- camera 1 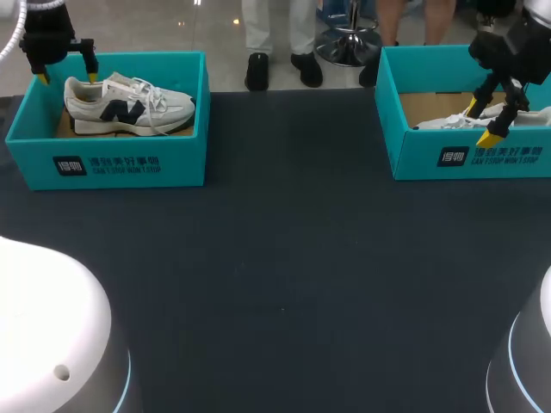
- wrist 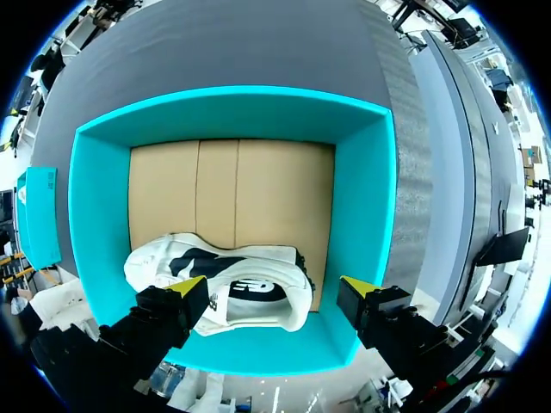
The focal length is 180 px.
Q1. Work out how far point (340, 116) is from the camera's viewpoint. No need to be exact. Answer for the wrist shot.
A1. The distance between the camera and point (340, 116) comes out to 152 mm.

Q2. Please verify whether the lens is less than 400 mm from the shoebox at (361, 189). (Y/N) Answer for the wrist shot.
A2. Y

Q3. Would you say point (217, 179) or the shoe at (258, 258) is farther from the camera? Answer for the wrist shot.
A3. Between point (217, 179) and the shoe at (258, 258), the object deeper in the scene is point (217, 179).

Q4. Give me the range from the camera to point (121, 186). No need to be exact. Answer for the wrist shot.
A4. The scene depth at point (121, 186) is 230 mm.

